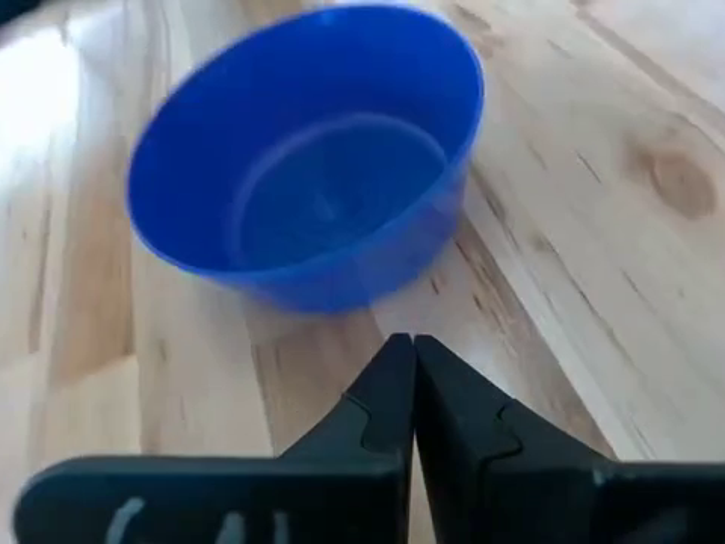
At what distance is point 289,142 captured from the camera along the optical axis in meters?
0.202

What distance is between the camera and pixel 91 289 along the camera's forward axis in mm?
198

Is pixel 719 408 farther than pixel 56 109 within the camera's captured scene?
No

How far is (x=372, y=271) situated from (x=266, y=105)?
0.094 m

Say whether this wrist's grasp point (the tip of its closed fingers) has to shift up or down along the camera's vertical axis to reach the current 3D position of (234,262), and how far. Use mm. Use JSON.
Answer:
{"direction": "up", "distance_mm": 24}

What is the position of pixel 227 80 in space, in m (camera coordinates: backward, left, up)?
(-0.187, 0.051, 0.073)

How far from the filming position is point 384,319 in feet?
0.502

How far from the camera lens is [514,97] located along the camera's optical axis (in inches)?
7.37

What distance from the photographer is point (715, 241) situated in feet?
0.447

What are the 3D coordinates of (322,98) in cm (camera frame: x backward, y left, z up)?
(-19.8, 1.6, 7.0)

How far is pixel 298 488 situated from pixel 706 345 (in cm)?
12.8

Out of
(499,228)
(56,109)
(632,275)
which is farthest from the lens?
(56,109)

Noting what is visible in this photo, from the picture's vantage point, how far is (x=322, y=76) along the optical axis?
19.3cm

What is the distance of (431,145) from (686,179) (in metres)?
0.084

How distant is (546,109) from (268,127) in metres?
0.108

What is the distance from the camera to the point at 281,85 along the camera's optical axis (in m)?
0.194

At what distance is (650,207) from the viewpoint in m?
0.147

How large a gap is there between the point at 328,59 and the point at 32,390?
0.165 m

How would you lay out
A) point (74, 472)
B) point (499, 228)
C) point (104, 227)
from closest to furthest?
point (74, 472)
point (499, 228)
point (104, 227)

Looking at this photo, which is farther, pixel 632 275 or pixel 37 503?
pixel 632 275

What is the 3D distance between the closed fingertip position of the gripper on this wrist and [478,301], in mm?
46

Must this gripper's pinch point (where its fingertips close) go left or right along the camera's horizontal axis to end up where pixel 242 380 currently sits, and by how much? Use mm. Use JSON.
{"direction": "left", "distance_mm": 51}

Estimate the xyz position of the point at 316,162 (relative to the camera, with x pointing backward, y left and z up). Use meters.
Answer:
(-0.196, 0.018, 0.044)

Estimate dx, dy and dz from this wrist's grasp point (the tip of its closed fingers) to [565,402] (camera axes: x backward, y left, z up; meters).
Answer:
(-0.016, -0.040, -0.014)

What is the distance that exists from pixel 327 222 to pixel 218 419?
0.076m

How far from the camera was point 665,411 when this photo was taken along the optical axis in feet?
0.386

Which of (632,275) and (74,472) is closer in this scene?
(74,472)
